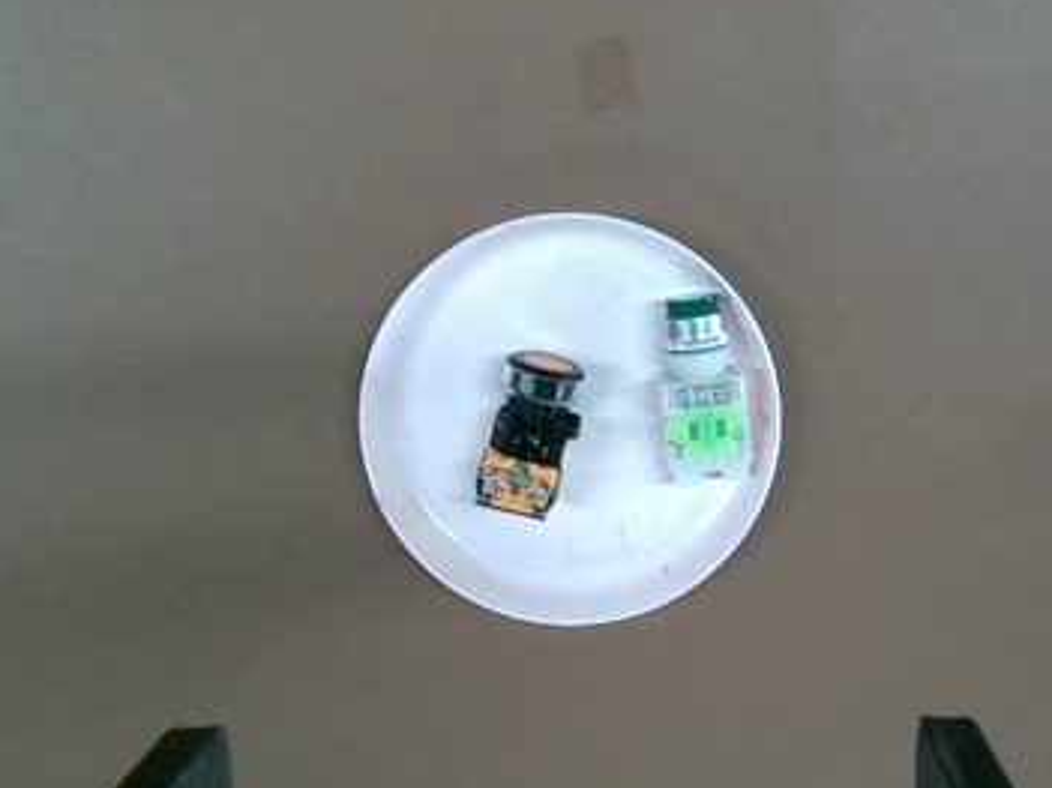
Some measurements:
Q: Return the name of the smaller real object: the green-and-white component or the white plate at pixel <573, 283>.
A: green-and-white component
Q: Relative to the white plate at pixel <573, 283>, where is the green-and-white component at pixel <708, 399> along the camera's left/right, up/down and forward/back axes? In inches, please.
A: right by 2.3; down by 2.0; back by 0.8
